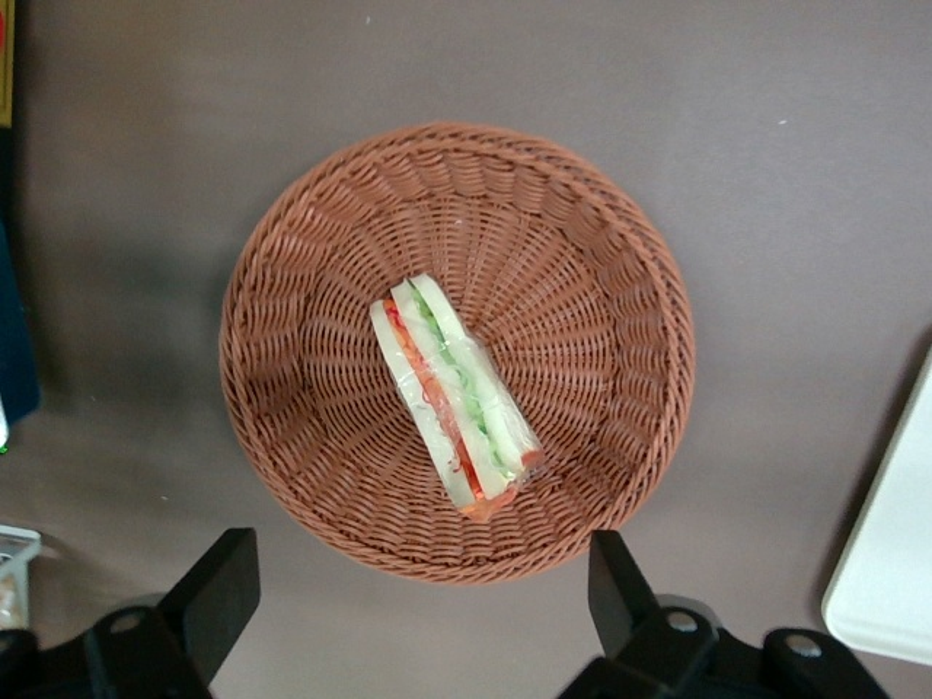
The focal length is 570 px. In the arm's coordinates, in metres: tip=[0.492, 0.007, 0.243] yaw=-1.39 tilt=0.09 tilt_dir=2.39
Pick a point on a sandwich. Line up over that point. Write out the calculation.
Sandwich: pixel (453, 395)
Going straight down, the gripper lands at: (465, 392)
Offset right in the picture ≈ -0.006 m
Offset up in the picture ≈ -0.002 m
Picture right, in the arm's axes = (cos(yaw), sin(yaw)) = (cos(-1.39), sin(-1.39)) = (0.180, -0.984)
Picture up, in the arm's axes = (-sin(yaw), cos(yaw)) = (0.984, 0.180)
Move = offset right × picture right + offset up × picture up = -0.006 × (0.180, -0.984) + (-0.002) × (0.984, 0.180) = (-0.003, 0.006) m
New position = tip + move = (0.492, 0.007) + (-0.003, 0.006) = (0.489, 0.013) m
Length of the move = √((-0.003)² + 0.006²) = 0.007 m
Lined up already (within 0.02 m)? 0.007 < 0.02, so yes
